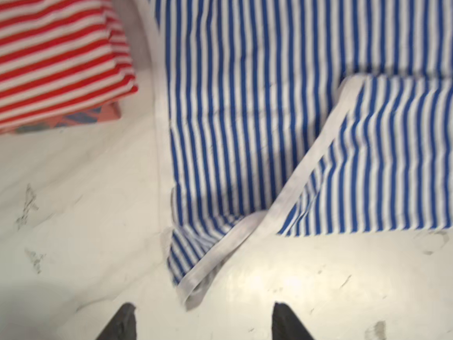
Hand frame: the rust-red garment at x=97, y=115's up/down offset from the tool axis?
up: 2.3 cm
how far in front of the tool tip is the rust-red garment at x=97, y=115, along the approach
16.4 cm
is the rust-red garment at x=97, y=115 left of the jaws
yes
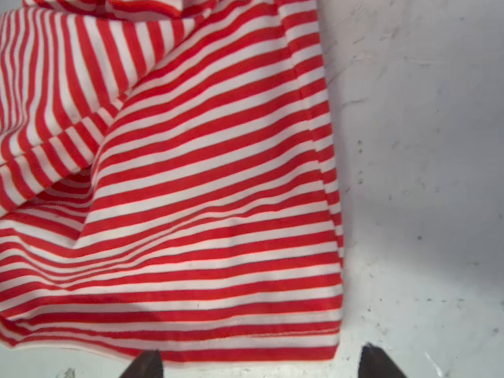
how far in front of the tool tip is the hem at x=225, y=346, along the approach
5.0 cm
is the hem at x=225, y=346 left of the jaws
yes
